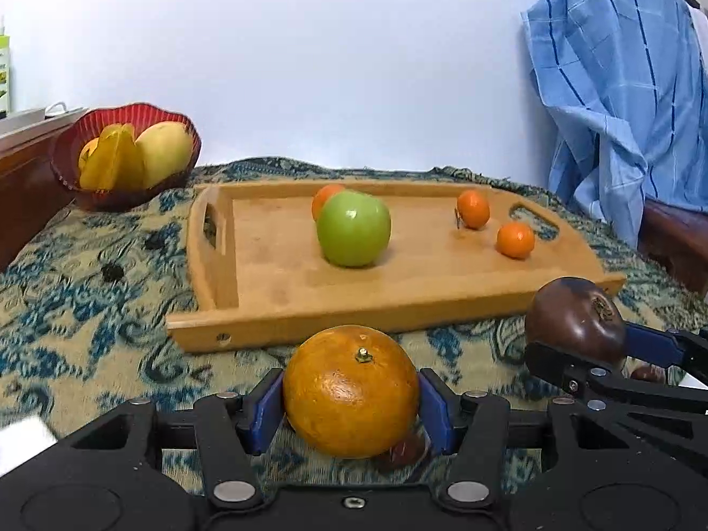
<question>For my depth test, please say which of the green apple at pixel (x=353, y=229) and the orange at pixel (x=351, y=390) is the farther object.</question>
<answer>The green apple.</answer>
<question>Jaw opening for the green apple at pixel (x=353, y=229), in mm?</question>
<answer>58mm.</answer>
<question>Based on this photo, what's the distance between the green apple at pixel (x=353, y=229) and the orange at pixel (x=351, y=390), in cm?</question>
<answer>18.7cm.</answer>
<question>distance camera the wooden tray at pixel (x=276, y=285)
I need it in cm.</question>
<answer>28.8cm.</answer>
